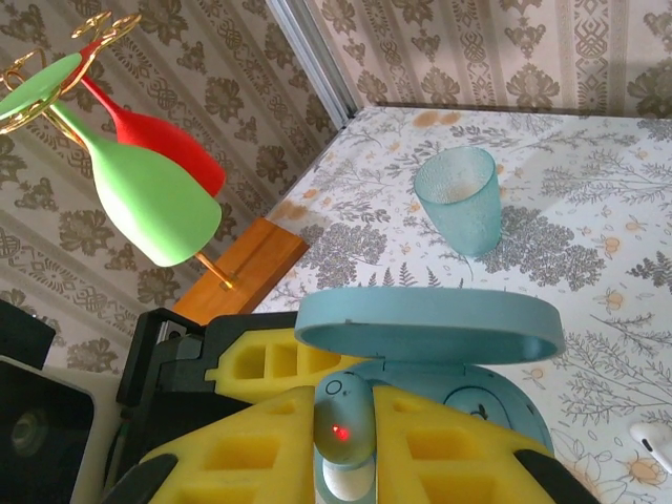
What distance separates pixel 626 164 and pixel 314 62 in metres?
0.513

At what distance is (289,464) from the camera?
6.1cm

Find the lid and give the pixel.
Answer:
(431, 331)

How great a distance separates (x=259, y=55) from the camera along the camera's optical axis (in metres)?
0.664

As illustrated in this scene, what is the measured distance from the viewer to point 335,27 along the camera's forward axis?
0.663 m

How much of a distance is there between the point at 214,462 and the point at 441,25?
0.601m

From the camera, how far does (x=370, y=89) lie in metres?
0.732

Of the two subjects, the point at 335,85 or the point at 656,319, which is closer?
the point at 656,319

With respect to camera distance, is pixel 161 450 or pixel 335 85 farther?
pixel 335 85

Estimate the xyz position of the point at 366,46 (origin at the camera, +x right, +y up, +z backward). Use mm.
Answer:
(45, 329, -655)

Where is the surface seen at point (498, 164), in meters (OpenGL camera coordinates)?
(0.197, 0.108, -0.505)

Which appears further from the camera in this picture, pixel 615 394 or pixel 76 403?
pixel 615 394

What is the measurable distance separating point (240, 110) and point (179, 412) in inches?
24.16

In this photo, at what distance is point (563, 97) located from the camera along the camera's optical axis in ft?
1.672

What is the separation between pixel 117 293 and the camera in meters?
0.613

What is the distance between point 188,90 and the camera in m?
0.605

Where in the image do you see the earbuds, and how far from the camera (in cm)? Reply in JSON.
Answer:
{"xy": [344, 415], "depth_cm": 8.6}

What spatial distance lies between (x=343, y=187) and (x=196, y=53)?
292 mm

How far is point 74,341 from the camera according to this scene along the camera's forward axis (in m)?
0.589
